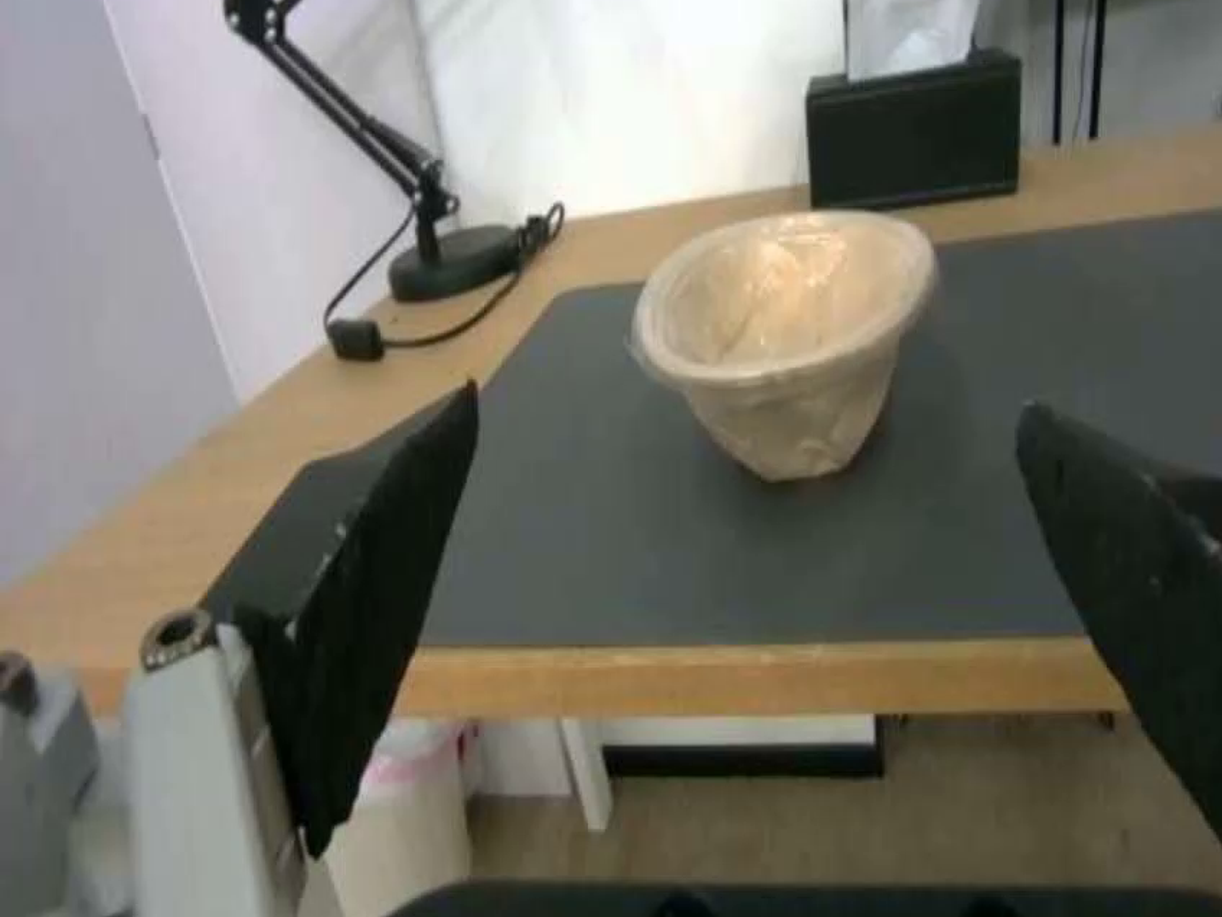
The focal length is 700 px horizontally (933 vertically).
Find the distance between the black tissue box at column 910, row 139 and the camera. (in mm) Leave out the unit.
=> 671
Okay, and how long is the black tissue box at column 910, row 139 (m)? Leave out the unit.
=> 0.195
